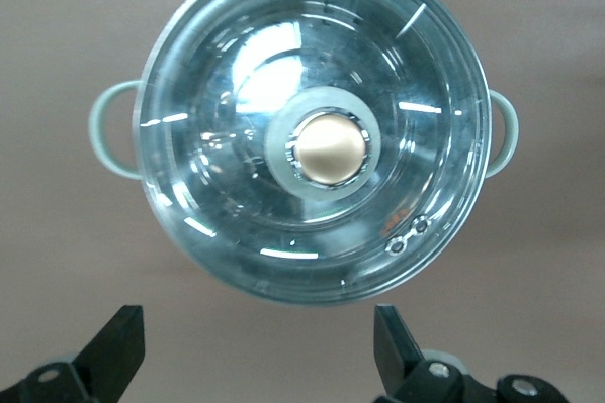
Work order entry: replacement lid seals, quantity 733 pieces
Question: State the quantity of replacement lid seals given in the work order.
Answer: The work order lists 733 pieces.

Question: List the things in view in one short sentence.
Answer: There is a pot with a clear lid, a plain brownish surface and two gripper jaws.

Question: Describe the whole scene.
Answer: A pot with a clear, shiny lid and two pale side handles sits on a plain brownish surface, seen from above. The lid has a round beige knob in the middle and reflects bright lights. Two dark gripper jaws reach in from the bottom corners of the view.

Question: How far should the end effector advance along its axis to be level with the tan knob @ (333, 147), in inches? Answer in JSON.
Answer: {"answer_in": 2.1}

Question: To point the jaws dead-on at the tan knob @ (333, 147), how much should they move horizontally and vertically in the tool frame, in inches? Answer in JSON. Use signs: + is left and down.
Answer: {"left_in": -1.4, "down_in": -2.6}

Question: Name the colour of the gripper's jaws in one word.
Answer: Black

